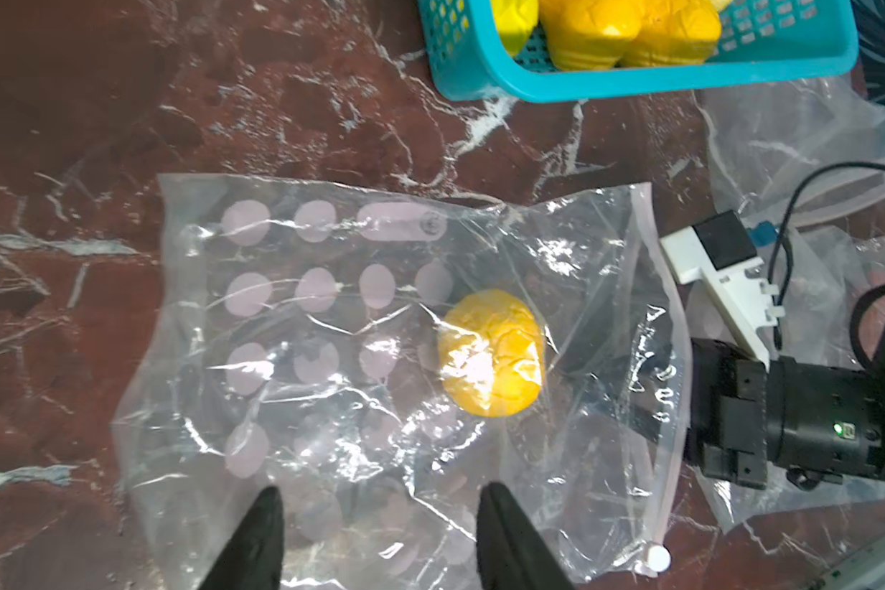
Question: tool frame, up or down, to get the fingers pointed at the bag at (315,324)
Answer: down

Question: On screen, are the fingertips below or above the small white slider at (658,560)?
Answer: Above.

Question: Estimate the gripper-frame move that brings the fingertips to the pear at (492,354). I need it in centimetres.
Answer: right by 6.2, then down by 9.4, then forward by 15.0

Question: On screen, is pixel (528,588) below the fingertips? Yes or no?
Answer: Yes.

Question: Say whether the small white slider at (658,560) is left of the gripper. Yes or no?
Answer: No.

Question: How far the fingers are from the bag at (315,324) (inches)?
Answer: 7.8

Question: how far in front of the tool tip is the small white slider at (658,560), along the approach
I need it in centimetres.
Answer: 11.8

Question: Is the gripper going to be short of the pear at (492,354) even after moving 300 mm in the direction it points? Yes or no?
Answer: No.

